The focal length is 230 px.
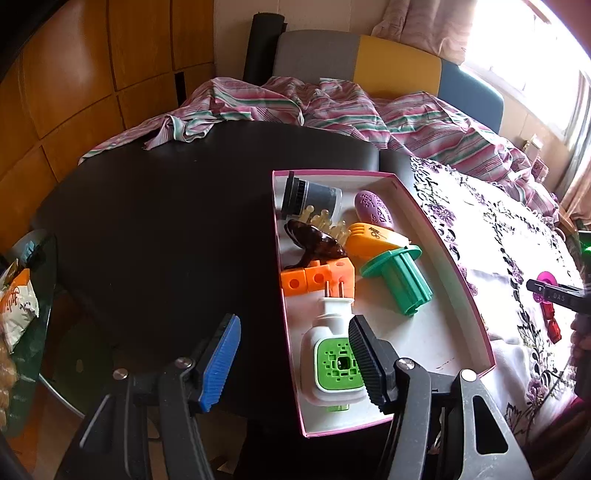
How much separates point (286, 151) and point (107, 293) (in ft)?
1.258

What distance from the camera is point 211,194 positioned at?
31.5cm

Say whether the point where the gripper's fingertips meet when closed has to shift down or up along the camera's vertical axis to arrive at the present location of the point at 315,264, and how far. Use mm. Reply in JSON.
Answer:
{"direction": "up", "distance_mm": 29}

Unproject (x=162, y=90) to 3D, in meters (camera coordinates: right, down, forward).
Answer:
(-0.644, -0.825, 0.743)

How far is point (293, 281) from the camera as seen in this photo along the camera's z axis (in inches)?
7.17

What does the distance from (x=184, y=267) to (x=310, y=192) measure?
0.536ft

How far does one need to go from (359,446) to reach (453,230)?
324 millimetres

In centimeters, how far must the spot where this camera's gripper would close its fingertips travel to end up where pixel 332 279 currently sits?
6.3

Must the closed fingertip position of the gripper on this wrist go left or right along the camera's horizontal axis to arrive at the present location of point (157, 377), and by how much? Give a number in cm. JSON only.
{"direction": "left", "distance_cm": 5.3}

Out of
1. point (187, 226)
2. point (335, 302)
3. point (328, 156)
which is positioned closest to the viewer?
point (335, 302)

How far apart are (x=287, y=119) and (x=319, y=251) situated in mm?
519

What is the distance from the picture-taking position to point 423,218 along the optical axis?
0.257m

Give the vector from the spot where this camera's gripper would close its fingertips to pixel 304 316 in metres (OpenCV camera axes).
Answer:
(0.010, 0.017, 0.068)

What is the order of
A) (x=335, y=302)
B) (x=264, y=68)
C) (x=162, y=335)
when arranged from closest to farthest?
(x=335, y=302)
(x=162, y=335)
(x=264, y=68)

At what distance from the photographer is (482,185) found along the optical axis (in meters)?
0.418

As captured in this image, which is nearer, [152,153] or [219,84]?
[152,153]

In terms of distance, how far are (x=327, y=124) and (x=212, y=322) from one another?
2.038 feet

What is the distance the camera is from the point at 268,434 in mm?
139

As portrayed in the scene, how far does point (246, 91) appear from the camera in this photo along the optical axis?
56.6 cm

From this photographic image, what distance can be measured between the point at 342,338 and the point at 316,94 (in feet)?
2.605

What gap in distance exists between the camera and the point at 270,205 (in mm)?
302

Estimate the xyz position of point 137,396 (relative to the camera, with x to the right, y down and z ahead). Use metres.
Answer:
(-0.056, 0.050, 0.056)

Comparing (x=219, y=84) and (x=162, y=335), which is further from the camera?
(x=219, y=84)

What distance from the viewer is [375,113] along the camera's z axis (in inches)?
23.00

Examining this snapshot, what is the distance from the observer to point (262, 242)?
0.260m

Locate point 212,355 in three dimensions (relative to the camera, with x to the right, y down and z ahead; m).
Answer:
(-0.032, 0.038, 0.080)
